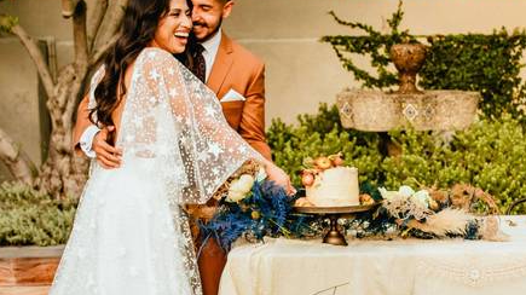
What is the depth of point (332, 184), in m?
3.334
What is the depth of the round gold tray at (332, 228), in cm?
336.3
